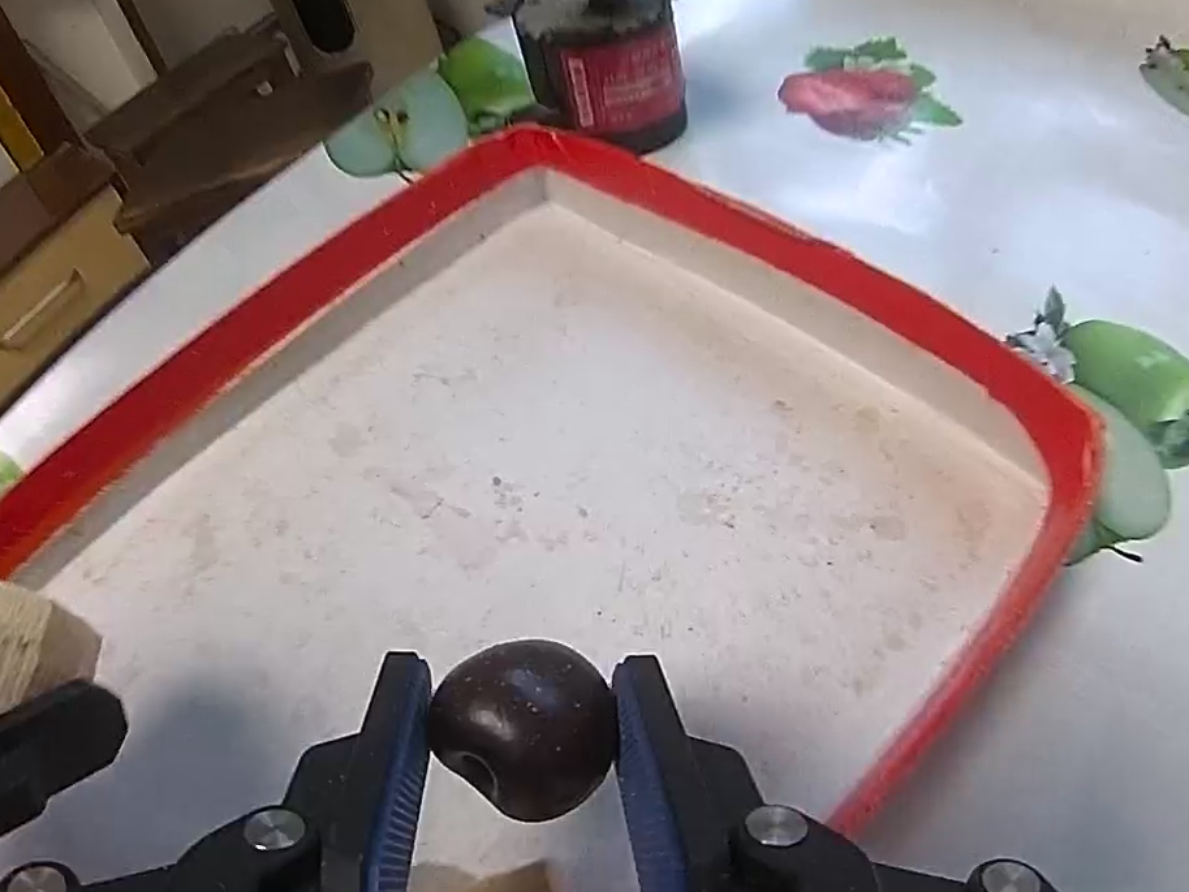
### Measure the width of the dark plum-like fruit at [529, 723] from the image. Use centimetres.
It measures about 2.8 cm.

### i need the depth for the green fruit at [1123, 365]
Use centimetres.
17.4 cm or so.

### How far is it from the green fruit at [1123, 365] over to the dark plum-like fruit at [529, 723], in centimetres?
About 19.1 cm apart.

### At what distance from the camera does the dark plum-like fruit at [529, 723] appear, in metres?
Roughly 0.111 m.

